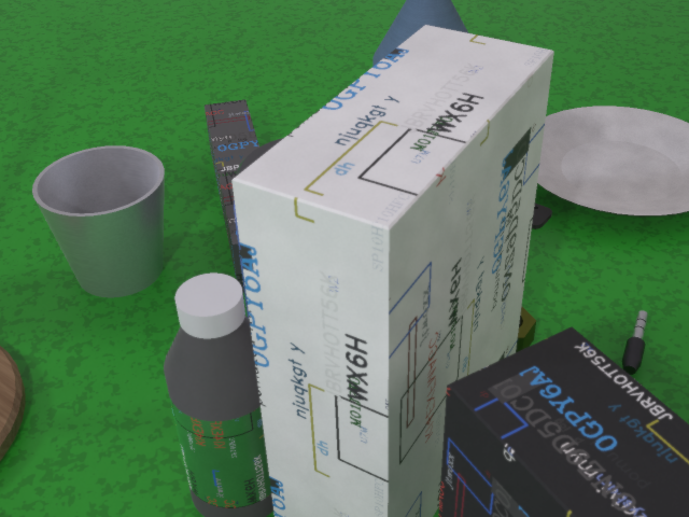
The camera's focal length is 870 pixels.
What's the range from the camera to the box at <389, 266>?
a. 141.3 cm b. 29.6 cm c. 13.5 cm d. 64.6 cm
b
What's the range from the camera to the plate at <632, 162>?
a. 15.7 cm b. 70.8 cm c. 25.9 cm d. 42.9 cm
b
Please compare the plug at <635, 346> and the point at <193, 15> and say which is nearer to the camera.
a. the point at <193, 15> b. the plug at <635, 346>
b
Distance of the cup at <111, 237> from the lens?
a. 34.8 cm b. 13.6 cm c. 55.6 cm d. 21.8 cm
c
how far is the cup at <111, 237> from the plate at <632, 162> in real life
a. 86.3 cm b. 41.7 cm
b
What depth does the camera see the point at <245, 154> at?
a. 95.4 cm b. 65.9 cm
b
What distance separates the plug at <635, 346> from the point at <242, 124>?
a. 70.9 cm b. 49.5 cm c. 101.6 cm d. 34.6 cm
d
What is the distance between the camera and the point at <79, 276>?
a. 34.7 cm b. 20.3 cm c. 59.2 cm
c
